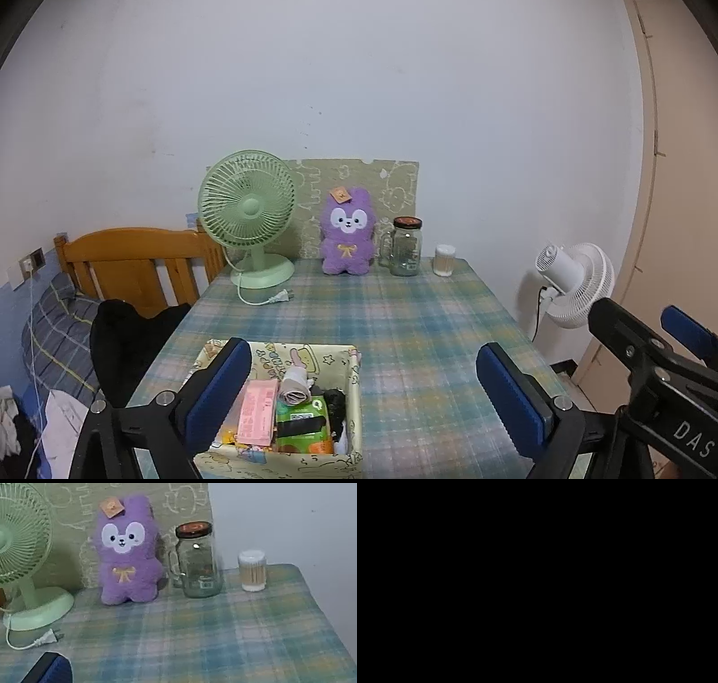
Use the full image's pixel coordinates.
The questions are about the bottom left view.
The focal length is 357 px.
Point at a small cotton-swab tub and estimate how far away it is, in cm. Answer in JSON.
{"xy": [253, 571], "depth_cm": 69.7}
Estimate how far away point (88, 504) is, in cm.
74.8
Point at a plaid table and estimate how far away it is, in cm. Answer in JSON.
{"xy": [219, 678], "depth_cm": 48.0}
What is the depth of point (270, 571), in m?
0.785
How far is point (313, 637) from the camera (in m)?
0.540
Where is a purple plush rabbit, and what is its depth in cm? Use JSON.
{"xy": [128, 551], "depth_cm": 69.2}
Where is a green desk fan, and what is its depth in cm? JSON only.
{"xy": [2, 543], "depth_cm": 54.5}
